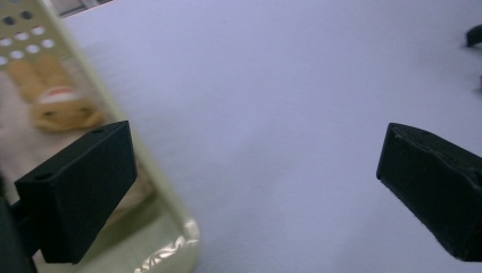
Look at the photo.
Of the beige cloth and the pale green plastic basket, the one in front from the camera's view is the pale green plastic basket.
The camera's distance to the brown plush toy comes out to 0.22 metres.
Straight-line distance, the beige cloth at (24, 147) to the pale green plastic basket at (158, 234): 0.15 metres.
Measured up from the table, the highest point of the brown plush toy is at 0.02 metres.
